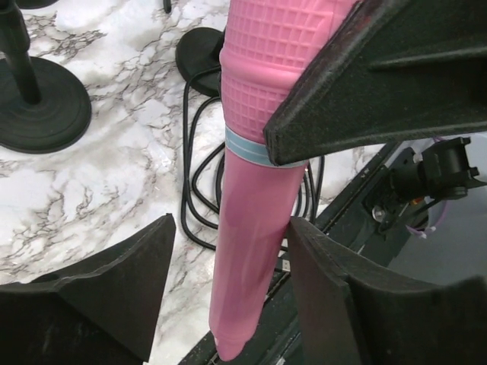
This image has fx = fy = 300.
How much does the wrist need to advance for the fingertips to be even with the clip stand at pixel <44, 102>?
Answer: ~191 mm
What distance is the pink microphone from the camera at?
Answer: ~83 mm
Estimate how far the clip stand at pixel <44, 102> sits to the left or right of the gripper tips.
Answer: left: 209 mm
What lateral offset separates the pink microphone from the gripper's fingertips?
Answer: right: 15 mm
